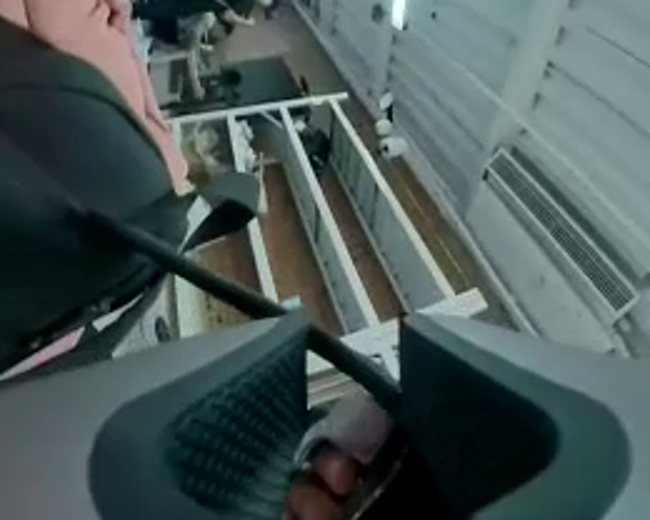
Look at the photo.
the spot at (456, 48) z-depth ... 268 cm
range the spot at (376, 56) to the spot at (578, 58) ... 280 cm
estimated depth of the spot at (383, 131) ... 282 cm
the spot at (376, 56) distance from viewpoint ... 399 cm
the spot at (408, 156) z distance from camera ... 342 cm
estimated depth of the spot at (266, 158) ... 329 cm
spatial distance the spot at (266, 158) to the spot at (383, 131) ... 111 cm
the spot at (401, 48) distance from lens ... 350 cm
